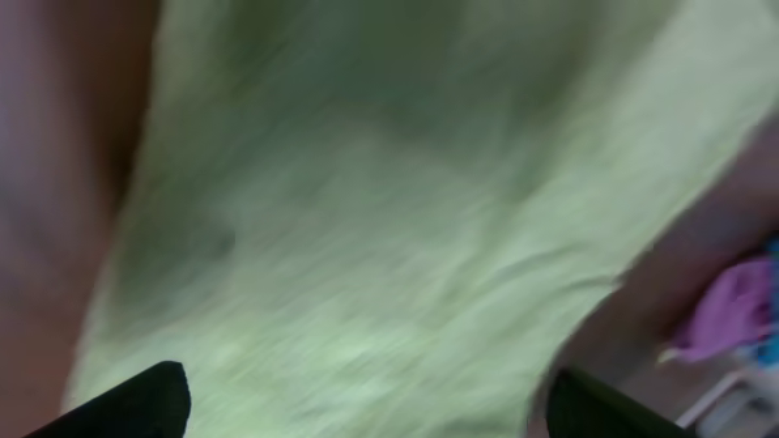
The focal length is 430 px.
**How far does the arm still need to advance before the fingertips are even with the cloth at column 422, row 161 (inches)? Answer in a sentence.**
Looking down the gripper's axis, the fingertips are behind the cloth at column 422, row 161 by 2.8 in.

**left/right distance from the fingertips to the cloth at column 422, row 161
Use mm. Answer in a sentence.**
For the fingers to line up with the cloth at column 422, row 161, the hand should shift 21 mm to the right.

